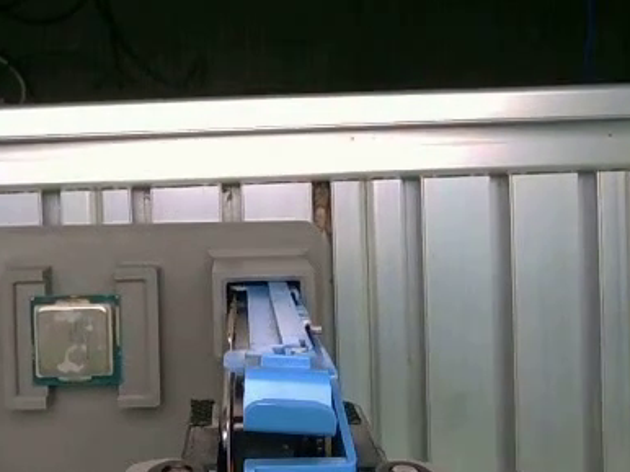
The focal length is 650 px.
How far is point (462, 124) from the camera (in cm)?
28.8
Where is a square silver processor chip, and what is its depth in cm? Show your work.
Pixel: (75, 342)
Edge pixels: (74, 297), (76, 383)
Size in the image = sqrt((76 - 74)^2 + (383 - 297)^2) = 86 px
Physical size: about 3.6 cm
Depth = focal length * physical size / size in the image = 650 * 3.6 / 86 = 27.2 cm
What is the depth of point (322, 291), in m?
0.28
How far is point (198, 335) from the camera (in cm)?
27.8
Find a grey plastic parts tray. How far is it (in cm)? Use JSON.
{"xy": [164, 250], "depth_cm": 27.8}
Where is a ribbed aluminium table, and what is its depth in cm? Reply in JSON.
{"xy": [537, 317], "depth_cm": 28.9}
